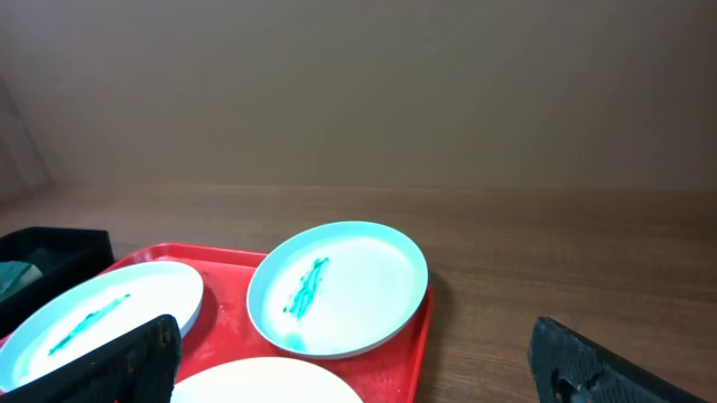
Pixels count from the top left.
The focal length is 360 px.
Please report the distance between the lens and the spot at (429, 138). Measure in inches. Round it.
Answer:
23 in
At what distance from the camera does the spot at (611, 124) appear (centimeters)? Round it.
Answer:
50 cm
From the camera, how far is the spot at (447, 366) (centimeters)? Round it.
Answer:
30 cm
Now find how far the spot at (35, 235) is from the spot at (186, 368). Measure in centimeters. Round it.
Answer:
42 cm
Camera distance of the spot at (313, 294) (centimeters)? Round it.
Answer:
38 cm
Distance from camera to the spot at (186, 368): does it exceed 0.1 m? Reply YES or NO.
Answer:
YES
